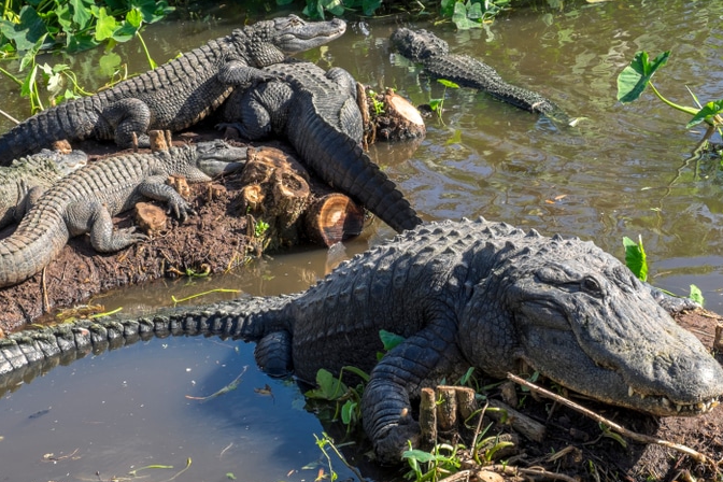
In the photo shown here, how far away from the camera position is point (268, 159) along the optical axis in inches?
269

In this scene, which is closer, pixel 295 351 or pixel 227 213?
pixel 295 351

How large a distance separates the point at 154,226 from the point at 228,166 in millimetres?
959

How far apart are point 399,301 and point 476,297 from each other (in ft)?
1.42

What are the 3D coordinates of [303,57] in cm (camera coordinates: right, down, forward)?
(-62, -197, 1029)

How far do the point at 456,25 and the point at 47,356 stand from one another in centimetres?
671

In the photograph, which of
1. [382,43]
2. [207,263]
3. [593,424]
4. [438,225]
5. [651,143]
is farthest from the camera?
[382,43]

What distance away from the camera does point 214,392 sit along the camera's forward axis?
468cm

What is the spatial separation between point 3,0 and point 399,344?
819 cm

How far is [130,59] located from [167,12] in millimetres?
1324

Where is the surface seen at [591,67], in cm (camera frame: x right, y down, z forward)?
(218, -165, 913)

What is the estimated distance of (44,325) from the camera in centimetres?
564

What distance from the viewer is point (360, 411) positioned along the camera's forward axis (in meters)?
4.15

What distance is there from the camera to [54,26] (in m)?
10.4

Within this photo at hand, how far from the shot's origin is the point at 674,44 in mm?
9309

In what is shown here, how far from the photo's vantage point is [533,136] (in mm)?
7729

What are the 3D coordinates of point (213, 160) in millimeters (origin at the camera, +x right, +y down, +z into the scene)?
(-1088, -590, 7067)

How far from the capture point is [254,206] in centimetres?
631

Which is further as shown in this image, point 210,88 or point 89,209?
point 210,88

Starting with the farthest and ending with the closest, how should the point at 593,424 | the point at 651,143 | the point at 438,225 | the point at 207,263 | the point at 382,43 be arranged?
the point at 382,43 → the point at 651,143 → the point at 207,263 → the point at 438,225 → the point at 593,424

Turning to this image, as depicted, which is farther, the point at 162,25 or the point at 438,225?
the point at 162,25

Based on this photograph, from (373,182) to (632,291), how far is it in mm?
2774

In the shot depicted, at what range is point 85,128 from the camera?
786 cm
